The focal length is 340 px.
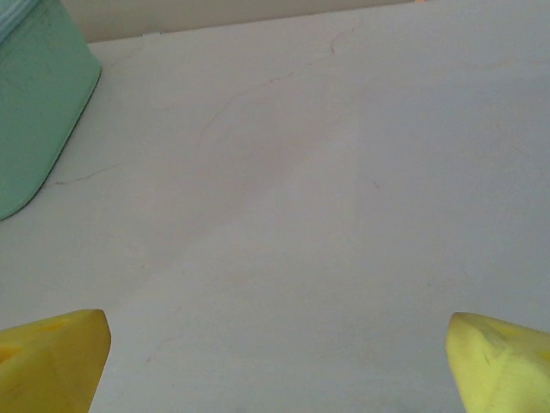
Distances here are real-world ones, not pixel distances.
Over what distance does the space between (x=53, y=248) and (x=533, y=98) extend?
1.118ft

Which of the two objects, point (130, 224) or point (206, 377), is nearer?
point (206, 377)

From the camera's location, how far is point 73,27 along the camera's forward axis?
30.3 cm

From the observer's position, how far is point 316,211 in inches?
8.04

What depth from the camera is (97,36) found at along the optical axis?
44.0cm

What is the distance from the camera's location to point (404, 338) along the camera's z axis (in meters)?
0.15

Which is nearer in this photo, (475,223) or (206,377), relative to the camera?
(206,377)

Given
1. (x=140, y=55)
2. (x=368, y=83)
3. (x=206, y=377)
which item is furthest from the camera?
(x=140, y=55)

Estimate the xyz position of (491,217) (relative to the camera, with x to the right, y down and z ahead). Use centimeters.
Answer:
(11.7, 0.6, 18.4)

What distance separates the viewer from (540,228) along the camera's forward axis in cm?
17.6

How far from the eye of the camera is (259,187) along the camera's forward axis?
0.733 feet

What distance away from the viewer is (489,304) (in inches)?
6.16

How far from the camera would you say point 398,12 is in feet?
1.14

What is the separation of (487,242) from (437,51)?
0.19 m

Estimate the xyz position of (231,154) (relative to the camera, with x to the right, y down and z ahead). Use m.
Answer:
(-0.032, -0.038, 0.247)

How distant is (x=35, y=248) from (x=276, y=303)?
165 mm

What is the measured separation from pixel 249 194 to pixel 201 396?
0.12 m

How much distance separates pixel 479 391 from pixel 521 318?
0.09m

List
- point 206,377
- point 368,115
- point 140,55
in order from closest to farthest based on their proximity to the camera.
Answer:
point 206,377
point 368,115
point 140,55

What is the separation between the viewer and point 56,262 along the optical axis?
0.21m

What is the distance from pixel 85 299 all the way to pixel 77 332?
0.411ft

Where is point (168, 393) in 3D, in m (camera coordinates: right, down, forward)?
(-0.048, 0.084, 0.153)

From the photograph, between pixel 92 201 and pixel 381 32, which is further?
pixel 381 32
